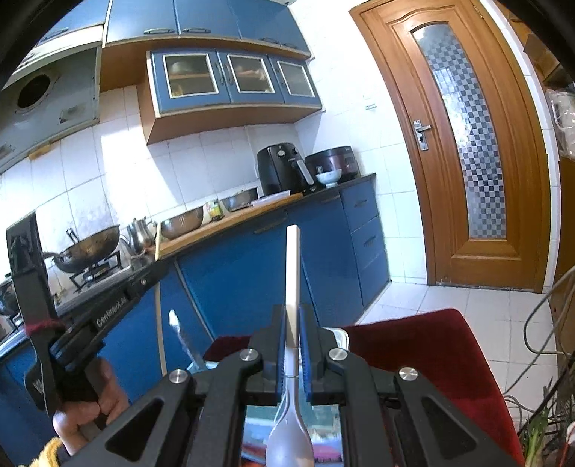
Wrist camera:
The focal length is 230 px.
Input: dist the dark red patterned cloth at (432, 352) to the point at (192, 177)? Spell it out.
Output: One hundred twenty-seven centimetres.
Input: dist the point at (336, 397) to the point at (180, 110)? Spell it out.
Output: One hundred eight centimetres.
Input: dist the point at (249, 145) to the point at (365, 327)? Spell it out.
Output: One hundred thirty-three centimetres.
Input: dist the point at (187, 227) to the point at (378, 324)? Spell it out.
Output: Seventy centimetres.
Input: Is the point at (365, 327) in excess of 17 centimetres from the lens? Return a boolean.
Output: True
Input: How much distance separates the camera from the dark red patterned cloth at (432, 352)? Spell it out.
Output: Twenty-nine centimetres.
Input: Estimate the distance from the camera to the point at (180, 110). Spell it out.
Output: Eighty-three centimetres.
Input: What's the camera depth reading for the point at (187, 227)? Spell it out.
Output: Seventy-nine centimetres.
